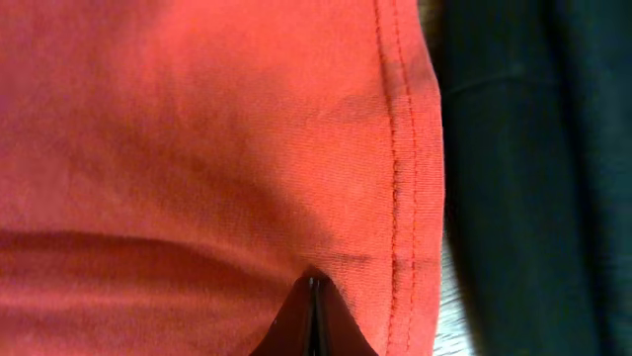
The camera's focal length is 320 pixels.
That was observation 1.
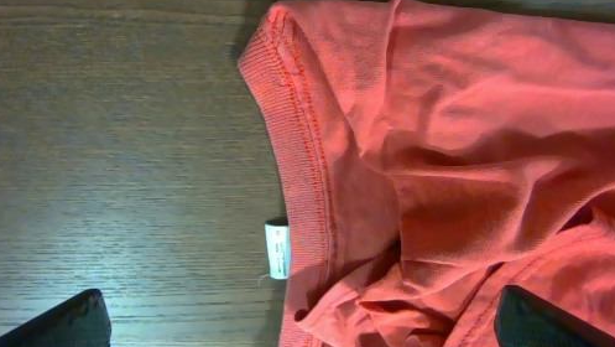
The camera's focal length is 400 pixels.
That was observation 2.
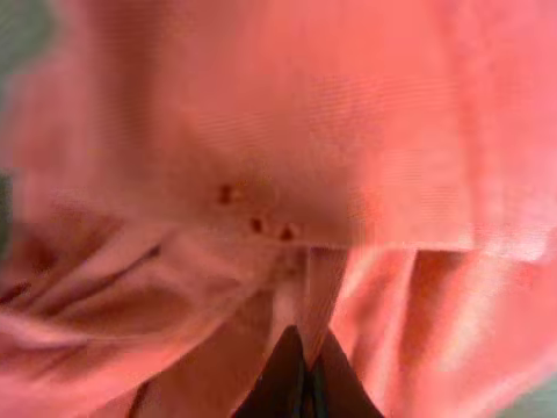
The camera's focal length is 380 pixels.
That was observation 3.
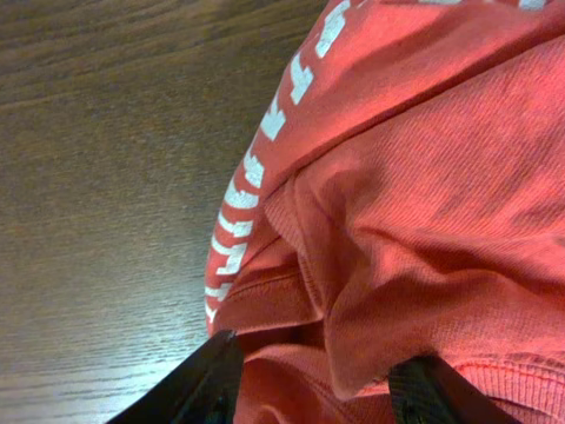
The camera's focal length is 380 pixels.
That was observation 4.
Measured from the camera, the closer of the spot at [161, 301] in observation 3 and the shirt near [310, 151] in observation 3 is the shirt near [310, 151] in observation 3.
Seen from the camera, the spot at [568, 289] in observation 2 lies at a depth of 0.198 m.
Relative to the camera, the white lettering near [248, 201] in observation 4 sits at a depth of 0.121 m.
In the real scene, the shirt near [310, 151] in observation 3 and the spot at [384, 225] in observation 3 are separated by 0.030 m, point to point.
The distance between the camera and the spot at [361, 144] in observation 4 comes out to 0.097 m.
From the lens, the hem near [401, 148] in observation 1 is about 0.100 m away.
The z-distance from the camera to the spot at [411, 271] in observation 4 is 0.096 m.
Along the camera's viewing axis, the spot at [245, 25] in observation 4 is 0.147 m out.
